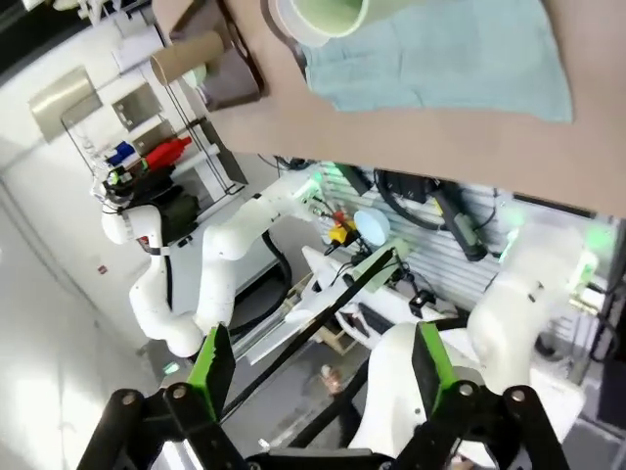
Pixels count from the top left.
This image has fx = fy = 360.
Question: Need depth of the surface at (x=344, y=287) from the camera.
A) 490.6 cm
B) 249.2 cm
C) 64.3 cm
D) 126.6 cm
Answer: D

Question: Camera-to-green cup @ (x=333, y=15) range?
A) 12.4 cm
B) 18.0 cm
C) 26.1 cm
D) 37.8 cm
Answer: C

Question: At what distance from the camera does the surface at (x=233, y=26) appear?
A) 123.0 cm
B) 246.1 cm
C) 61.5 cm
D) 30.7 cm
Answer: C

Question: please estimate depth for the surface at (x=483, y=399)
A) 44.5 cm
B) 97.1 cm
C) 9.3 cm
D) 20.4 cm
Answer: C

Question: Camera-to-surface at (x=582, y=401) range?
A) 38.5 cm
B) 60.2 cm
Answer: B

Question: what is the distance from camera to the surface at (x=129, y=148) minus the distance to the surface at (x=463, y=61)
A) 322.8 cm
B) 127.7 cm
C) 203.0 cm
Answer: A

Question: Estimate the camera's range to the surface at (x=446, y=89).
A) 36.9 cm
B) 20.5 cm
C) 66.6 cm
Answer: A

